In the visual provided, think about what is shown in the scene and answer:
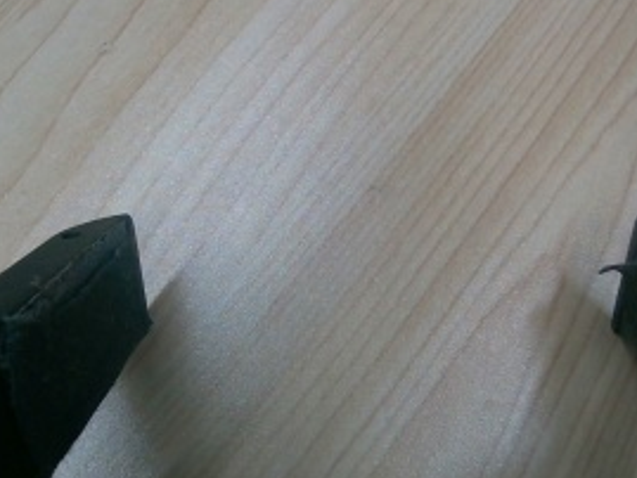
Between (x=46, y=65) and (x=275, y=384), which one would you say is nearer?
(x=275, y=384)

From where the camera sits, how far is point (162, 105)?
12.0 centimetres

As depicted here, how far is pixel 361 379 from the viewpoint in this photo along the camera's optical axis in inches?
3.63

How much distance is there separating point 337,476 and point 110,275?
0.049 m

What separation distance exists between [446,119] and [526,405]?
0.063 metres

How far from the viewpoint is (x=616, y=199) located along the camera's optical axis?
4.13 inches

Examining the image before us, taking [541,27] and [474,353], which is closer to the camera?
[474,353]

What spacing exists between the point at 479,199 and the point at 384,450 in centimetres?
5.3

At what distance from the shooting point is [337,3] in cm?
13.1

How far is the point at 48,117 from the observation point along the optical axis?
0.119 meters

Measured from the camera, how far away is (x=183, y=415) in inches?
3.59

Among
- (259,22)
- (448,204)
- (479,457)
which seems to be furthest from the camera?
(259,22)

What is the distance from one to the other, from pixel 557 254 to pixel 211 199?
7.1cm

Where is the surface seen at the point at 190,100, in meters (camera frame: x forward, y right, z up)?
(0.120, -0.029, 0.032)

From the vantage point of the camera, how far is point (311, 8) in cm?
13.1

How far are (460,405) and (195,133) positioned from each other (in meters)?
0.079

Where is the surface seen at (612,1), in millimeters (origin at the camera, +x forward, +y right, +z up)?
(129, 76, 61)

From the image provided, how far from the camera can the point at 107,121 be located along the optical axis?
0.118 meters

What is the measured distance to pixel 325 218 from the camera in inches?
4.17

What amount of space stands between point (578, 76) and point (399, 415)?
3.51 inches

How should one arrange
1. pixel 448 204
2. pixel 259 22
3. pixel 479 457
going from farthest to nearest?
1. pixel 259 22
2. pixel 448 204
3. pixel 479 457

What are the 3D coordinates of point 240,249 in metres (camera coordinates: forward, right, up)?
(0.104, -0.016, -0.002)

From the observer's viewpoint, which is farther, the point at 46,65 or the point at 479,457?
the point at 46,65
